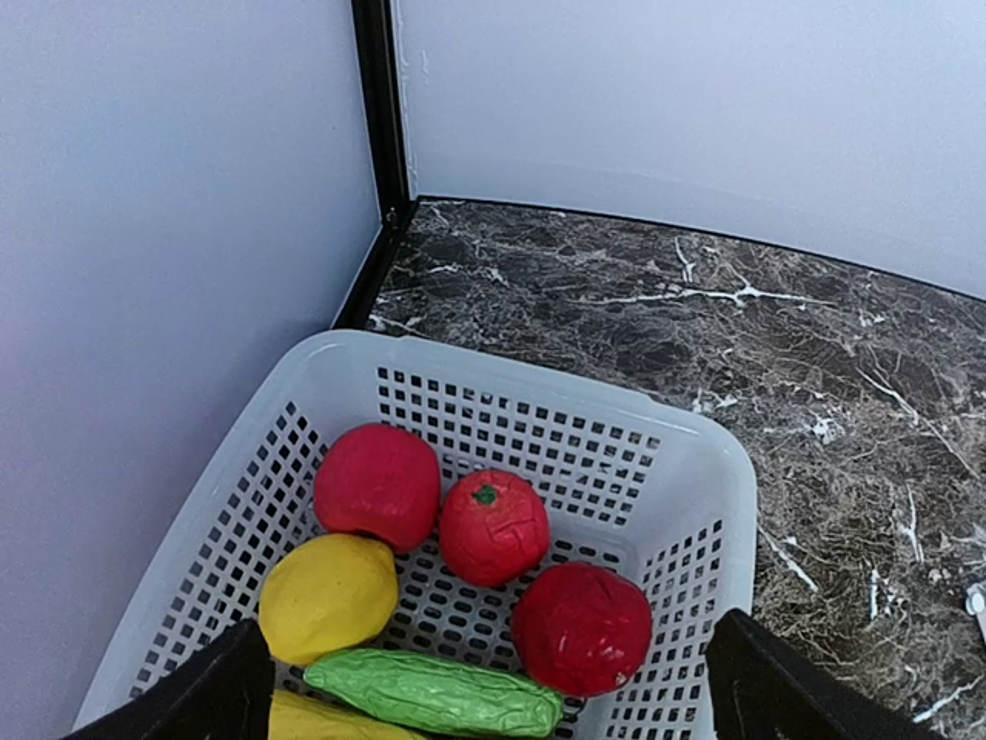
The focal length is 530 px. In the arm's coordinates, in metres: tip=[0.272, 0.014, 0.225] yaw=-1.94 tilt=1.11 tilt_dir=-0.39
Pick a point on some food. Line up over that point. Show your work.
Food: pixel (580, 625)
Where the gripper would land: (482, 705)
Error right in the image ≈ 0.045 m
Error up in the image ≈ 0.034 m
Image right, in the arm's axes = (cos(yaw), sin(yaw)) = (cos(-1.94), sin(-1.94)) = (-0.361, -0.933)
Image up, in the arm's axes = (-sin(yaw), cos(yaw)) = (0.933, -0.361)
Move = error right · image right + error up · image up = 0.045 · (-0.361, -0.933) + 0.034 · (0.933, -0.361) = (0.015, -0.054) m
Target = tip + move = (0.272, 0.014) + (0.015, -0.054) = (0.287, -0.040) m
Distance to move = √(0.015² + (-0.054)²) = 0.056 m
Lined up before moving (within 0.02 m)? 0.056 ≥ 0.02, so no
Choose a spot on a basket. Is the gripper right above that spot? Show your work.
Basket: pixel (644, 484)
Where the gripper would land: (482, 705)
Error right in the image ≈ 0.094 m
Error up in the image ≈ 0.116 m
Image right, in the arm's axes = (cos(yaw), sin(yaw)) = (cos(-1.94), sin(-1.94)) = (-0.361, -0.933)
Image up, in the arm's axes = (-sin(yaw), cos(yaw)) = (0.933, -0.361)
Move = error right · image right + error up · image up = 0.094 · (-0.361, -0.933) + 0.116 · (0.933, -0.361) = (0.074, -0.130) m
Target = tip + move = (0.272, 0.014) + (0.074, -0.130) = (0.346, -0.116) m
Distance to move = √(0.074² + (-0.130)²) = 0.150 m
Lined up (within 0.02 m)? 0.150 ≥ 0.02, so no
